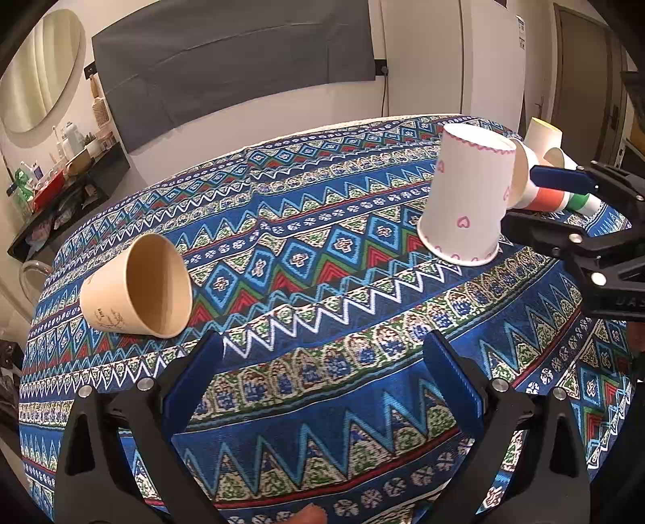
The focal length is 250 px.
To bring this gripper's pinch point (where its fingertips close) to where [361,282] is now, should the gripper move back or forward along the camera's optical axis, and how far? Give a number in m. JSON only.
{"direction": "forward", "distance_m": 0.040}

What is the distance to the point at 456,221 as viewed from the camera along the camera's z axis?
0.496ft

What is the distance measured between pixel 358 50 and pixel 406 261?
1144mm

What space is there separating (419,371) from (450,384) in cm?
4.6

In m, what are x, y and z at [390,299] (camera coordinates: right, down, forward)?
(0.045, 0.024, 0.156)

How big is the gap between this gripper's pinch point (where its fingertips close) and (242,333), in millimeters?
57

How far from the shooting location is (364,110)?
1.032m

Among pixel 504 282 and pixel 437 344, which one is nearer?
pixel 437 344

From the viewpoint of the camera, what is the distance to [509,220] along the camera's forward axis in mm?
111

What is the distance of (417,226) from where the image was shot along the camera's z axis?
203mm

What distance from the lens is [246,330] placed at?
152mm

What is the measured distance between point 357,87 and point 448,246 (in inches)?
43.90

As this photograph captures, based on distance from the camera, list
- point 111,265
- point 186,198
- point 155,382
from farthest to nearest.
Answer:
point 186,198 → point 111,265 → point 155,382

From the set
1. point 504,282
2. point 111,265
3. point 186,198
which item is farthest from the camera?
point 186,198

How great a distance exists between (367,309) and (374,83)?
121.2 centimetres

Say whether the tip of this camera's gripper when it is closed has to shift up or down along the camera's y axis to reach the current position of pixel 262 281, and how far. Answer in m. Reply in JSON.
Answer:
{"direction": "up", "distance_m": 0.021}

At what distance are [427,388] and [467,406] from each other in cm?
5.6

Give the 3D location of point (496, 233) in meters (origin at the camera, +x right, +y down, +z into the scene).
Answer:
(0.129, -0.022, 0.149)

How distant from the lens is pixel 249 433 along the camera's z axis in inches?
4.20

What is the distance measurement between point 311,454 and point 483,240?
0.174 m

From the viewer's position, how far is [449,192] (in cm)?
14.5

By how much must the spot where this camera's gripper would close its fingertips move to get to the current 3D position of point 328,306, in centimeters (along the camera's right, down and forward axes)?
(0.5, -0.7, 2.9)

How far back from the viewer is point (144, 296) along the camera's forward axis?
0.167 m

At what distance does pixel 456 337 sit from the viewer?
5.18 inches

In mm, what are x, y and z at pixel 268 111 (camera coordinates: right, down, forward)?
(-222, -637, 885)
